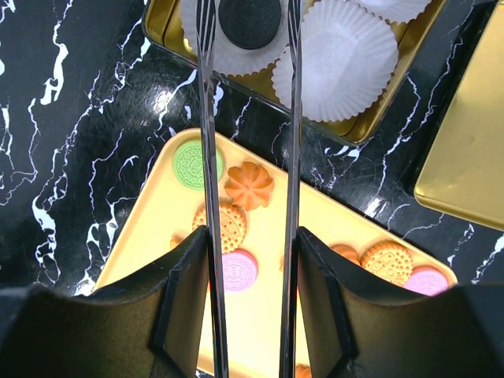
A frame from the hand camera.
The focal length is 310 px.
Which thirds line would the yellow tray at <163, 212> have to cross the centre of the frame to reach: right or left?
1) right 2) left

1

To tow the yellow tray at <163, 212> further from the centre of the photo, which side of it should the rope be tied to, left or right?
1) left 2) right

1

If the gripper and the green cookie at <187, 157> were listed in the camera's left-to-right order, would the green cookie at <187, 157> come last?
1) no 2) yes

1

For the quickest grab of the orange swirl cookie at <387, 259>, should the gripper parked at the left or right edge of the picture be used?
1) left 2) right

2

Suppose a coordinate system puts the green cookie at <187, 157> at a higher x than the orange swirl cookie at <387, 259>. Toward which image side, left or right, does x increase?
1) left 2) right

1

